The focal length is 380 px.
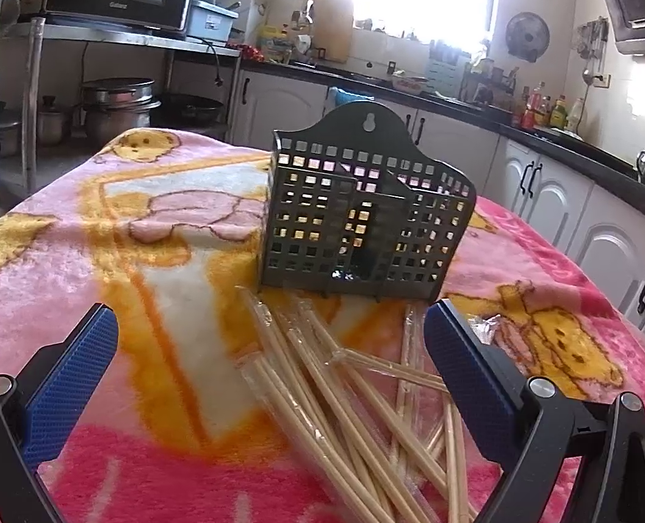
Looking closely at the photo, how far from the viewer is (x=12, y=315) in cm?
19.3

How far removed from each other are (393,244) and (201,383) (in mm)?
189

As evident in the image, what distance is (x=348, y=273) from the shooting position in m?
0.330

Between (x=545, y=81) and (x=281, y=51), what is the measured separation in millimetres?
1589

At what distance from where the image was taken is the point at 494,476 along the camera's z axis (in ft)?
0.613

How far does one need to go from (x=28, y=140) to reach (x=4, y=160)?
24.3 cm

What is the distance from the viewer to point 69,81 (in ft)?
3.130

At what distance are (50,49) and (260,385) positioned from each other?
1.238 meters

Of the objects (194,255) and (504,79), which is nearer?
(194,255)

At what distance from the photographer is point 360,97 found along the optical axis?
1.443m

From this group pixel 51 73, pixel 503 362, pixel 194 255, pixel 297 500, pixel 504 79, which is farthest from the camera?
pixel 504 79

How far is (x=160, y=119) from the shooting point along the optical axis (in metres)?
1.316

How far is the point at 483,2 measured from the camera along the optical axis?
1.754 metres

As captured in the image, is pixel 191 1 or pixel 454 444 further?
pixel 191 1

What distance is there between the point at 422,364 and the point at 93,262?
0.913 feet

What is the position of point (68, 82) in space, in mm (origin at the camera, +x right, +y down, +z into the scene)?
(-850, -589, 950)

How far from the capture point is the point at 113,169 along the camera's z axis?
0.461 metres

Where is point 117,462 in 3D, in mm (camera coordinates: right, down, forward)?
(-94, 103, 146)

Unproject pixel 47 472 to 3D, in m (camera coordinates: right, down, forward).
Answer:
(-0.122, 0.108, 0.123)

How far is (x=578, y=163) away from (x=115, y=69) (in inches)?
64.77

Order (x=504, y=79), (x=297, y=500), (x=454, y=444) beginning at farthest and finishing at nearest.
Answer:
1. (x=504, y=79)
2. (x=454, y=444)
3. (x=297, y=500)

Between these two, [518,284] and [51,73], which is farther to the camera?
[51,73]

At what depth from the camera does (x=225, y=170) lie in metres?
0.561
